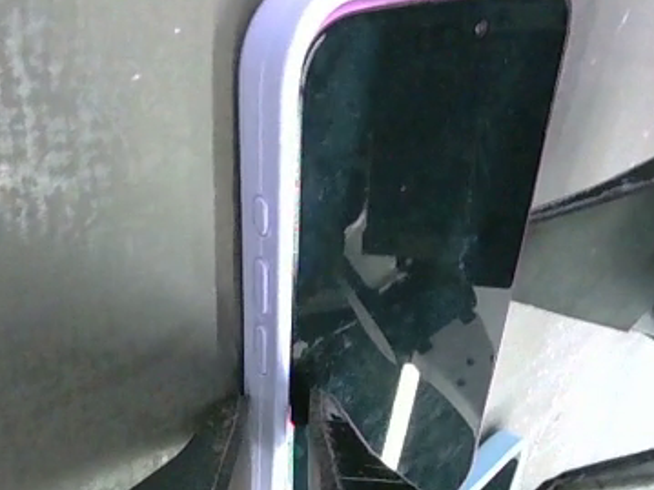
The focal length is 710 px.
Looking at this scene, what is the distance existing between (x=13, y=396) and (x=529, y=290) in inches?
5.71

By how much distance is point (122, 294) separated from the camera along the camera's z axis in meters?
0.111

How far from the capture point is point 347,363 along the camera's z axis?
148 mm

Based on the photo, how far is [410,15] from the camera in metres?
0.124

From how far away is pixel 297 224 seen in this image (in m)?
0.122

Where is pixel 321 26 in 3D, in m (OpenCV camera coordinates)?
(-0.001, -0.033, 0.112)

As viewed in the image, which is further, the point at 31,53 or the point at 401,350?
the point at 401,350

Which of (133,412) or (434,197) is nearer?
(133,412)

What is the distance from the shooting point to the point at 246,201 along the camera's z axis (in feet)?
0.402

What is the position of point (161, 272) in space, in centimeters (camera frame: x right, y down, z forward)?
(-2.8, 0.5, 11.6)

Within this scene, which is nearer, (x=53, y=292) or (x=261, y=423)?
(x=53, y=292)

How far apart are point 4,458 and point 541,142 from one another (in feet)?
0.420

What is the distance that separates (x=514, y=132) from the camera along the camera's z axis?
15.7 cm

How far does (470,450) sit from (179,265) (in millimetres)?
129

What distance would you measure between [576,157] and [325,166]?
0.158m

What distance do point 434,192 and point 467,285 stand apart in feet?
0.110

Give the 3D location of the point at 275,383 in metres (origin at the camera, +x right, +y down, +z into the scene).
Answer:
(-0.010, 0.027, 0.136)

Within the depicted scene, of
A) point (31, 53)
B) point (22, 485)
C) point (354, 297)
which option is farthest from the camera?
point (354, 297)

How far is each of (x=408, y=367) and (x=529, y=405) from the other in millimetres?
184

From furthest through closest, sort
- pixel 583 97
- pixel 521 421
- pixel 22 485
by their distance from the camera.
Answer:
1. pixel 521 421
2. pixel 583 97
3. pixel 22 485

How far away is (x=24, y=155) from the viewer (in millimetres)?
90

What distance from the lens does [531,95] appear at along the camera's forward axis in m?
0.155

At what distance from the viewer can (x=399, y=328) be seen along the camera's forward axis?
157 millimetres
